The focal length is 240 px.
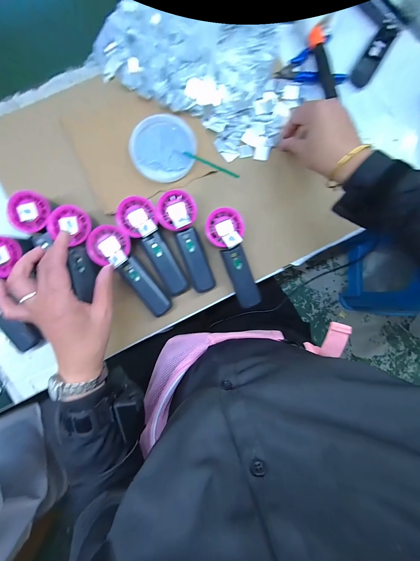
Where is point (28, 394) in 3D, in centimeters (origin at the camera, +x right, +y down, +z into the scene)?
(-29.5, 18.4, 38.5)

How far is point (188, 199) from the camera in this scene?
1.147 feet

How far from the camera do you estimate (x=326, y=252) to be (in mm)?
1123

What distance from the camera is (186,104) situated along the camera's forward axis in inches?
14.85

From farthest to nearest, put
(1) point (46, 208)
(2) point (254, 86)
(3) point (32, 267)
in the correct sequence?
1. (2) point (254, 86)
2. (1) point (46, 208)
3. (3) point (32, 267)

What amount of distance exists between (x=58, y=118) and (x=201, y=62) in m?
0.240

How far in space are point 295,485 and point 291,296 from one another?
3.516 ft

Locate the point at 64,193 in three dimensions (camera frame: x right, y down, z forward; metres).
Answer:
(-0.231, -0.139, 0.379)

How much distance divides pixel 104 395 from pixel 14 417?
1.560 ft

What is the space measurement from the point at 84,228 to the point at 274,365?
31.1cm

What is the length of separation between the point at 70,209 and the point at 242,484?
0.375 metres

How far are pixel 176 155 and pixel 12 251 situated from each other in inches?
11.13

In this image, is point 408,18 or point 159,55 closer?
point 159,55

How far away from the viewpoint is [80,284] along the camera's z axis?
0.357 metres

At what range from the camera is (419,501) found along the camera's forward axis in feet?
0.439

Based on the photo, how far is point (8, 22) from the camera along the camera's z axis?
16.85 inches

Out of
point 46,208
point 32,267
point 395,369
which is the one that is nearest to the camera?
point 32,267

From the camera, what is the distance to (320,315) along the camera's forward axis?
3.824ft

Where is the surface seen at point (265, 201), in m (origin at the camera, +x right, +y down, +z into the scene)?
(0.109, -0.157, 0.472)

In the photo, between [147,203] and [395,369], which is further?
[395,369]

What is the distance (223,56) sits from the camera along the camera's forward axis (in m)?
0.358

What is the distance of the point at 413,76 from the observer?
43.0cm
